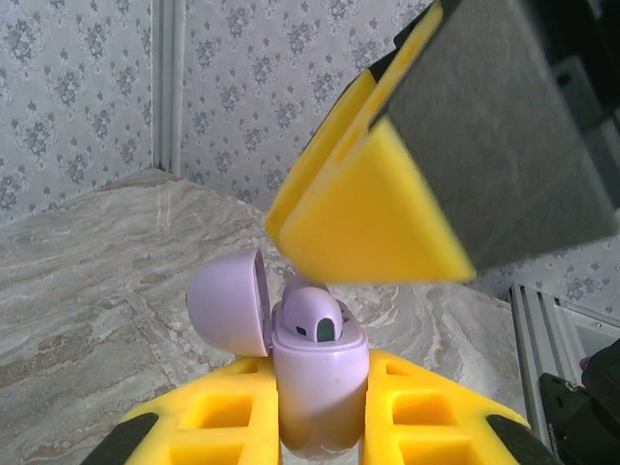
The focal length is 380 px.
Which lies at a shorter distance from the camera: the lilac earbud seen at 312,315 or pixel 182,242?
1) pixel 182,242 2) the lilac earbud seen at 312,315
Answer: 2
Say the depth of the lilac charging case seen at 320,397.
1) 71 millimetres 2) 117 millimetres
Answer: 1
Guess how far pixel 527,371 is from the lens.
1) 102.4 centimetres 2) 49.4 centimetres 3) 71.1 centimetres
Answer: 2
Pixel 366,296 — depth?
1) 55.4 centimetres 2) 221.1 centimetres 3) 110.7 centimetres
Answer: 1
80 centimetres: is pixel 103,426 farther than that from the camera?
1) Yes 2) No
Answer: 2
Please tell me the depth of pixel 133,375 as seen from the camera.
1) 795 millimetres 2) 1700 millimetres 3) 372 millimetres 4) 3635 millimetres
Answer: 3
